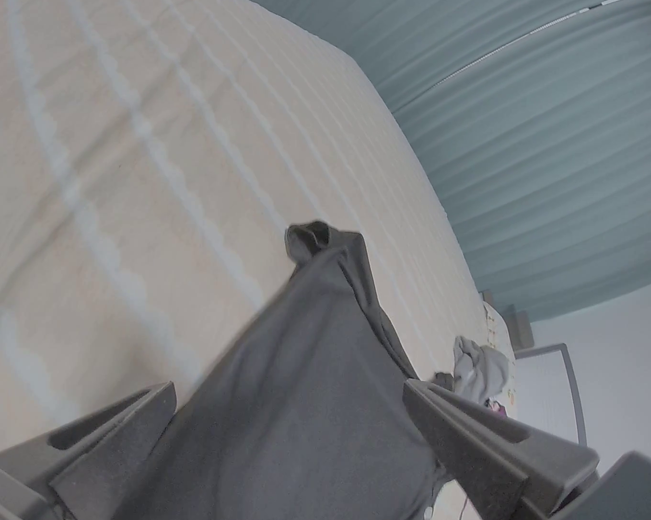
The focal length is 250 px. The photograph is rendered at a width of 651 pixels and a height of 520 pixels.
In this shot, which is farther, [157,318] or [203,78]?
[203,78]

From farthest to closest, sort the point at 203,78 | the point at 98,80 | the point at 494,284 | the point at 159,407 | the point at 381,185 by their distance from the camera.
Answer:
the point at 494,284 > the point at 381,185 > the point at 203,78 > the point at 98,80 > the point at 159,407

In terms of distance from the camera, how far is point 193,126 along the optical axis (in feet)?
0.65

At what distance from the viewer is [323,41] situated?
0.78 meters

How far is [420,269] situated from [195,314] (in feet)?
1.63

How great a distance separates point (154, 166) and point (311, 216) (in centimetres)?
17.7

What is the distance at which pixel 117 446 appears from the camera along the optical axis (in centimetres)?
4.4

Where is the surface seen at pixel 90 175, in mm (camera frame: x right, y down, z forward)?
(-155, -59, 117)

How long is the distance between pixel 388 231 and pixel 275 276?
0.989 ft

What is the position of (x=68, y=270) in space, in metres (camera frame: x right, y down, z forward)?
(-0.145, 0.005, 0.096)

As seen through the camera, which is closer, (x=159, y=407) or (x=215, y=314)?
(x=159, y=407)

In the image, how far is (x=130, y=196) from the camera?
138mm

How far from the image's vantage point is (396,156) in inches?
30.25

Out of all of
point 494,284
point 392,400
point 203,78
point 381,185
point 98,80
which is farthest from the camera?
point 494,284

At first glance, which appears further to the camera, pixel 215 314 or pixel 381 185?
pixel 381 185

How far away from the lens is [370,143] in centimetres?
59.1

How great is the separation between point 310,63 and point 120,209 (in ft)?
1.97

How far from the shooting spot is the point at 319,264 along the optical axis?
0.789 ft

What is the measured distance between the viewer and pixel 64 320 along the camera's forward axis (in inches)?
3.45

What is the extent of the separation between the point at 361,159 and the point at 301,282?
0.36 metres

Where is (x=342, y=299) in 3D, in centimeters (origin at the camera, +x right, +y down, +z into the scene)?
(2.0, 4.4, 27.2)

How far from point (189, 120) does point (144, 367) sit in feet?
0.70

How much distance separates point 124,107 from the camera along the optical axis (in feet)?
0.48
